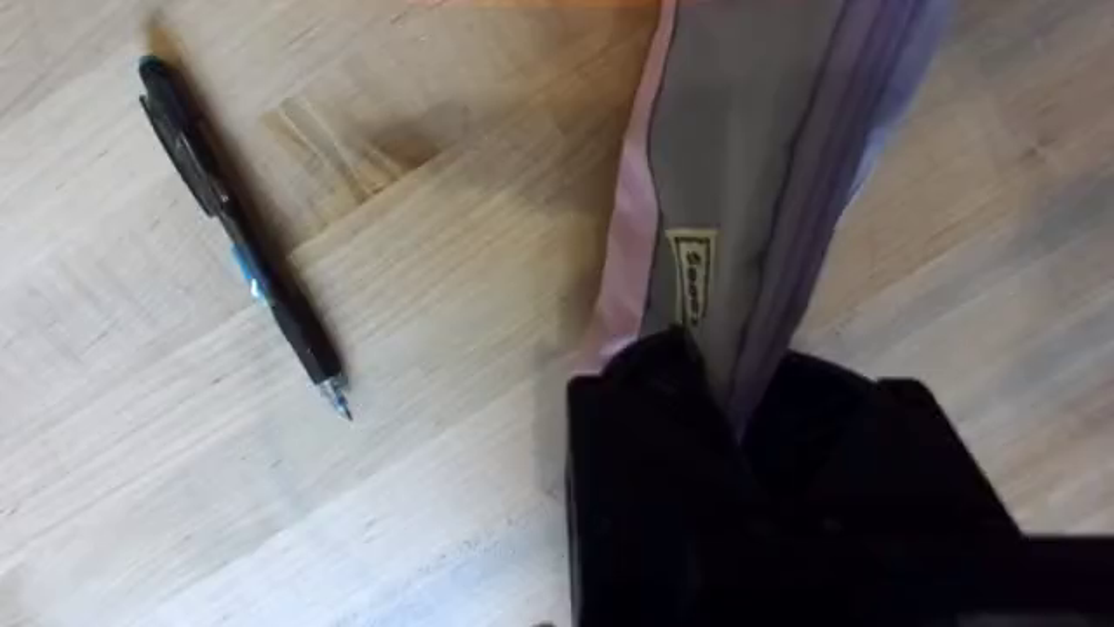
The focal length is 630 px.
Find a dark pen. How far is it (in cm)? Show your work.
Pixel: (171, 110)
Edges: (143, 60), (344, 416)
Apparent size = √((344 − 143)² + (416 − 60)²) = 409 px
Real size ≈ 14.6 cm
Depth = focal length × real size / apparent size = 630 × 14.6 / 409 = 22.5 cm
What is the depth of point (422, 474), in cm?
26.1
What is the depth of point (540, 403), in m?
0.258
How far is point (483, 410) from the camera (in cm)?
25.7
